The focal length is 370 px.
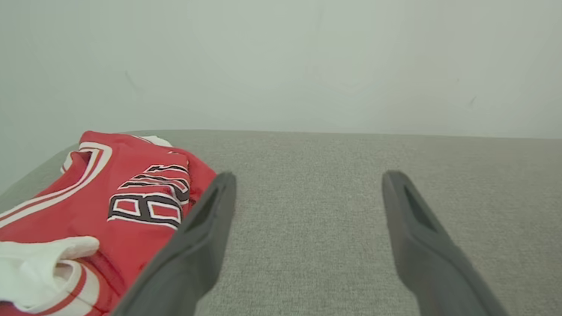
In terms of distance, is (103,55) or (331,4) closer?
(331,4)

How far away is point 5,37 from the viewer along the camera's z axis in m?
0.637

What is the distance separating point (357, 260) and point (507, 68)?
517 millimetres

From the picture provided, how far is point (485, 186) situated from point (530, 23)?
1.263 feet

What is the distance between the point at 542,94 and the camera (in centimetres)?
59.5

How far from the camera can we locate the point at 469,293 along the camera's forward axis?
0.066 meters

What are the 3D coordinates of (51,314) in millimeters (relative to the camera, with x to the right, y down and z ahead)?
(-118, 81, 186)

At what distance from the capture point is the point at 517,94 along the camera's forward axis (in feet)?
1.969

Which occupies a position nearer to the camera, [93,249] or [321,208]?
[93,249]

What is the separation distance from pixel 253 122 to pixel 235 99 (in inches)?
2.00

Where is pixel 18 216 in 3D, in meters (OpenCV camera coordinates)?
(-0.208, 0.047, 0.293)

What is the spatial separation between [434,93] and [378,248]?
43.7cm

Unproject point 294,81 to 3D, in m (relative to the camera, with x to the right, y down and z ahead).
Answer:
(0.027, -0.131, 0.625)

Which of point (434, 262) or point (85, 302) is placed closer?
point (434, 262)

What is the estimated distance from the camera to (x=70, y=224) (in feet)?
0.887

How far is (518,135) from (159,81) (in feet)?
2.141

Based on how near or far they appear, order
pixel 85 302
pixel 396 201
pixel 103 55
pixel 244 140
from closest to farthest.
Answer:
pixel 396 201
pixel 85 302
pixel 244 140
pixel 103 55

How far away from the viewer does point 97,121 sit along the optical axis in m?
0.687

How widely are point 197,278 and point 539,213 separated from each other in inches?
12.94

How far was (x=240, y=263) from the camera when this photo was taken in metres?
0.259

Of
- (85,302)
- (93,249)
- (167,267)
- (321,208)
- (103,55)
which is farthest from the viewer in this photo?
(103,55)

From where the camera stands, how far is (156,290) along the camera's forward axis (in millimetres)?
67

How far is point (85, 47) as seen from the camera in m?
0.632
